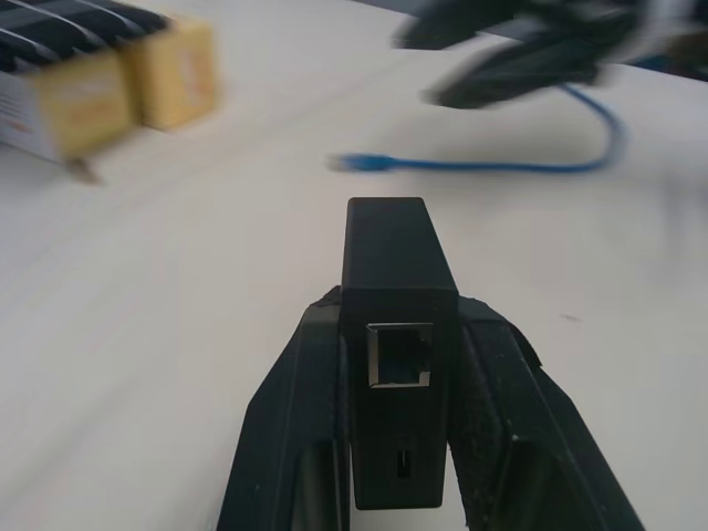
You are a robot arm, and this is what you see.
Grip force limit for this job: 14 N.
> How far into the scene is the small black box at pixel <398, 366>, counting from the camera? A rough figure will do.
8 centimetres
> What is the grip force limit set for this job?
14 N
> does point <30, 118> sit further than 20 centimetres away from the lens
Yes or no?
yes
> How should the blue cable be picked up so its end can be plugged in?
Grip it close to the plug and keep the tip clear and pointing forward.
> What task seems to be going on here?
Plugging a network cable into a port
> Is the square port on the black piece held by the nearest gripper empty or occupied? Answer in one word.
Empty
